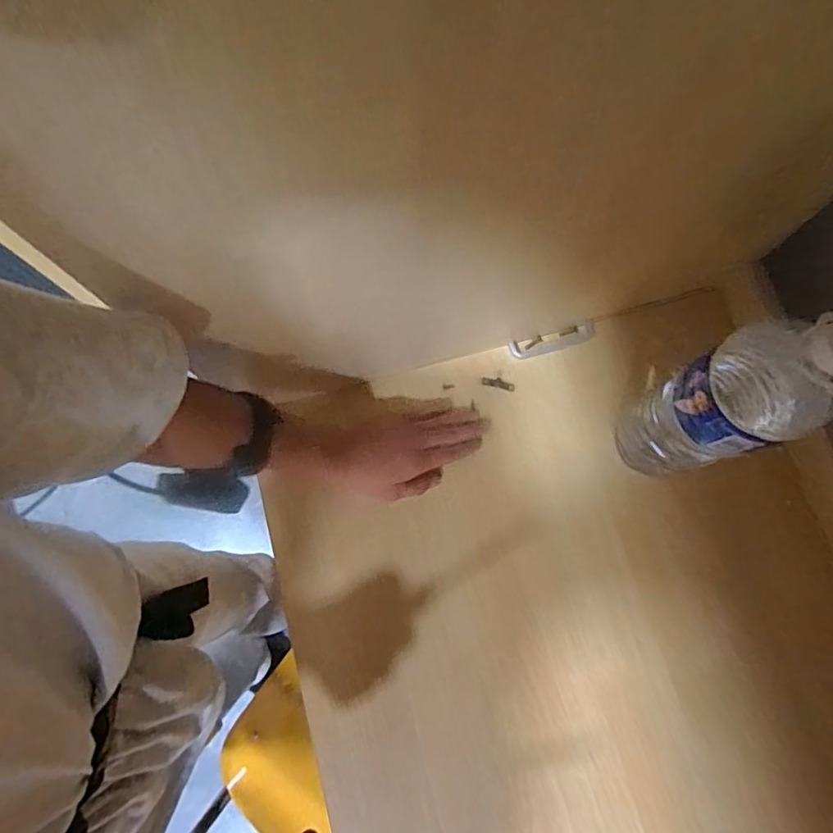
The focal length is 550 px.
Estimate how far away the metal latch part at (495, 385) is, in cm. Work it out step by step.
Edge pixels: (480, 379), (514, 387)
Real size: about 4.1 cm
Size in the image = sqrt((514 - 480)^2 + (387 - 379)^2) = 35 px
Depth = focal length * real size / size in the image = 550 * 4.1 / 35 = 64.4 cm
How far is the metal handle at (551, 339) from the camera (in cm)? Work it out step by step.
Edge pixels: (509, 352), (594, 330)
Real size: about 10.3 cm
Size in the image = sqrt((594 - 509)^2 + (352 - 330)^2) = 88 px
Depth = focal length * real size / size in the image = 550 * 10.3 / 88 = 64.4 cm
